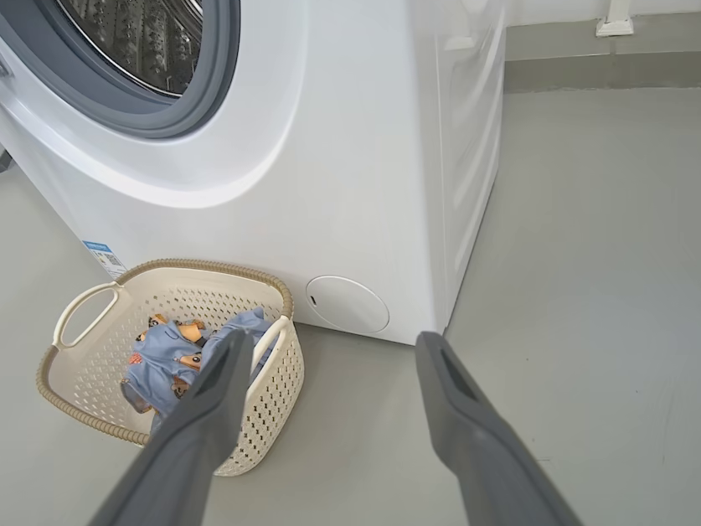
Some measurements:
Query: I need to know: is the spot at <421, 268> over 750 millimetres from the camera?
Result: no
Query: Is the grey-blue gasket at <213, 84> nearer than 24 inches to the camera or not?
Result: yes
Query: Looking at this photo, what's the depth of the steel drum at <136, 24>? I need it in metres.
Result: 0.49 metres
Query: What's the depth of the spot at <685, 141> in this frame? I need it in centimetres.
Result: 72 centimetres
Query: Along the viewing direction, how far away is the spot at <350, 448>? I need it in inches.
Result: 17 inches
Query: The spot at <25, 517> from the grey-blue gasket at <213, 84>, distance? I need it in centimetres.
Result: 54 centimetres
